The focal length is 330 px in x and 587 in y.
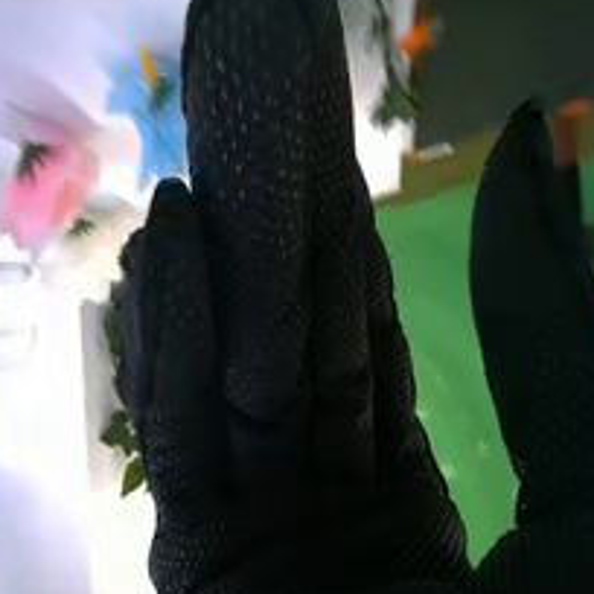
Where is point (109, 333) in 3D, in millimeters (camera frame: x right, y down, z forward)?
(-1649, 180, 2888)

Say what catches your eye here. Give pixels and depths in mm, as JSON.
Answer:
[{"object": "thin leafy sprig", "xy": [394, 103], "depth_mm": 199}]

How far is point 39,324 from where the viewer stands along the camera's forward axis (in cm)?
268.4

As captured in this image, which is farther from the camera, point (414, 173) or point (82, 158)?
point (414, 173)

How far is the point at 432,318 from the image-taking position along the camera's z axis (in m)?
1.17

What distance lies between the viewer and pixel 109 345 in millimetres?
2884

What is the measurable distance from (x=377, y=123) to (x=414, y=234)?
1.04m

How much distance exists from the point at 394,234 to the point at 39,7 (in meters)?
1.17

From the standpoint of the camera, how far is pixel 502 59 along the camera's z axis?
17.7cm

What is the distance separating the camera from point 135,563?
295.8 cm

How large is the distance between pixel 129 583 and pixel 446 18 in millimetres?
3490

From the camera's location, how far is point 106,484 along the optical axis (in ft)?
9.01

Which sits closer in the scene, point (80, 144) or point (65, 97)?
point (65, 97)

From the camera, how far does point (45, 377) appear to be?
266.6cm

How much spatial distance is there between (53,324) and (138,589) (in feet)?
4.93

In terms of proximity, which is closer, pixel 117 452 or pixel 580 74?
pixel 580 74

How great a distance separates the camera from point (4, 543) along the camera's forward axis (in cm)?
266.3

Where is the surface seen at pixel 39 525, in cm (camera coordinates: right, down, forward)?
(-206.7, 103.2, 262.4)
